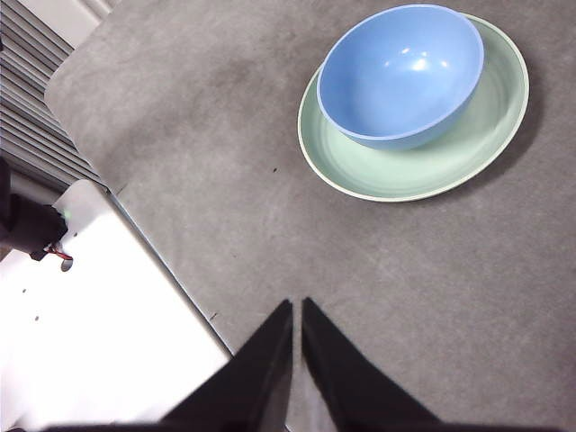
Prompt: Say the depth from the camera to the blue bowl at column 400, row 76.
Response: 0.393 m.

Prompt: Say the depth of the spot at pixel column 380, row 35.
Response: 0.383 m.

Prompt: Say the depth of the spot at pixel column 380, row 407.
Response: 0.070 m.

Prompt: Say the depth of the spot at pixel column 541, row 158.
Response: 0.322 m.

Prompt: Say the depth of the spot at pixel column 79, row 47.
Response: 0.687 m.

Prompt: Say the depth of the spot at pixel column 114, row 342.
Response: 0.420 m.

